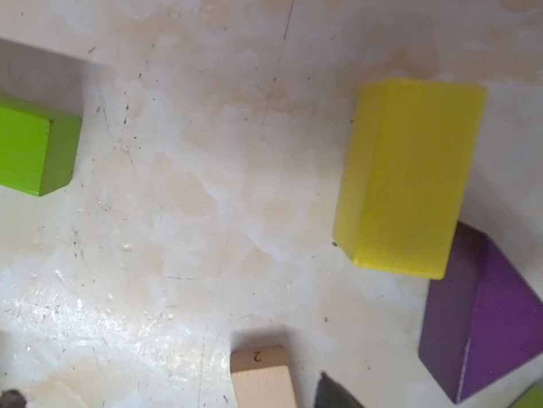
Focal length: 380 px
Prompt: How far is the spot at pixel x=207, y=254 from where the picture was taken? Measure in metres. Round it. Return JSON.
Response: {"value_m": 0.17}

Prompt: Nearer to camera: the spot at pixel x=225, y=404, or the spot at pixel x=365, y=86? Return JSON.
Response: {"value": "spot at pixel x=365, y=86"}

Prompt: Estimate how far from the lens the spot at pixel x=275, y=375 is. Measure in metres. Round it. Return JSON.
Response: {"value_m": 0.17}

